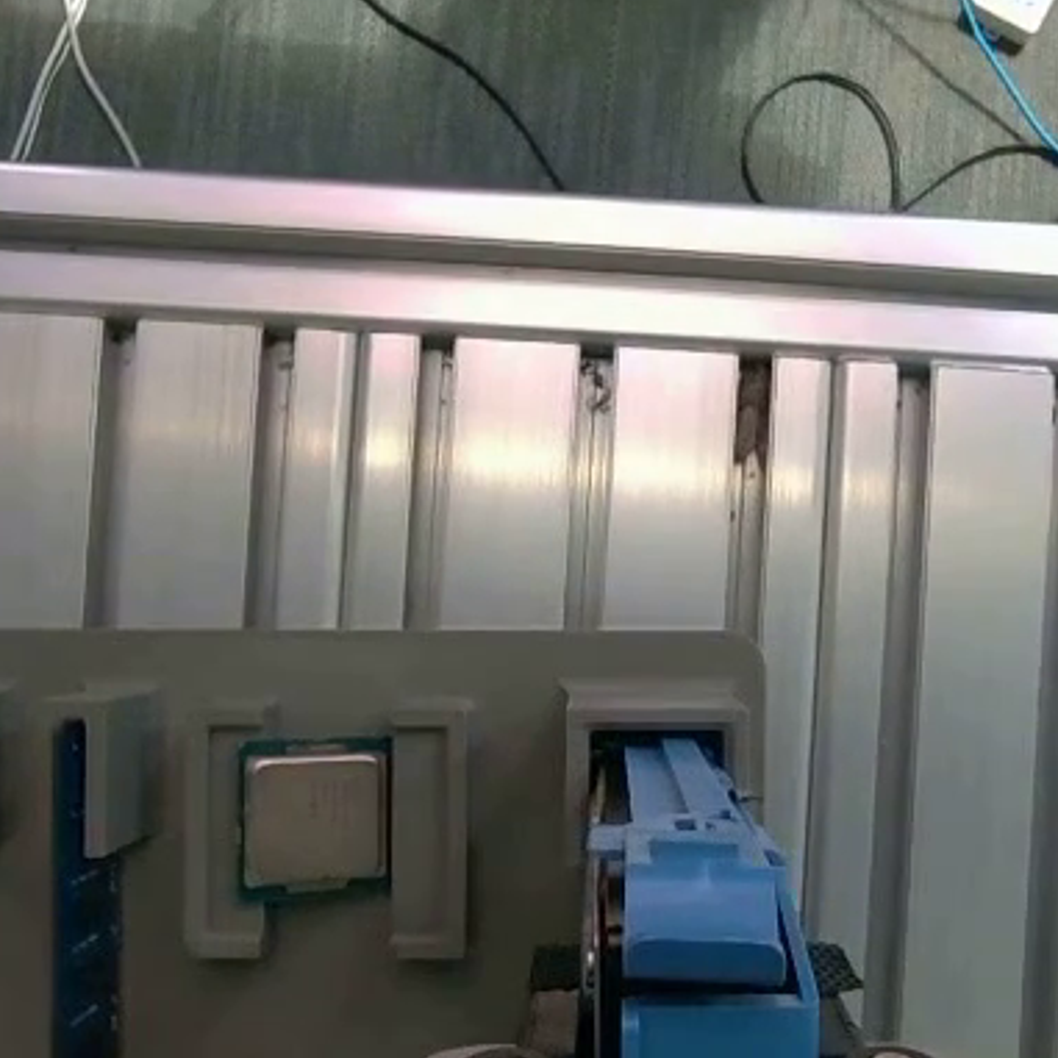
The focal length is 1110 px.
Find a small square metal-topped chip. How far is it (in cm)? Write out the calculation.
Location: (315, 803)
Edges: (242, 820), (384, 820)
Span in the image = 384 − 242 = 142 px
True span ≈ 3.2 cm
Depth = focal length × true span / span in the image = 1110 × 3.2 / 142 = 25.0 cm
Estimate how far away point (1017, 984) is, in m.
0.28
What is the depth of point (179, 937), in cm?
26.4
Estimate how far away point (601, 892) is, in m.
0.14
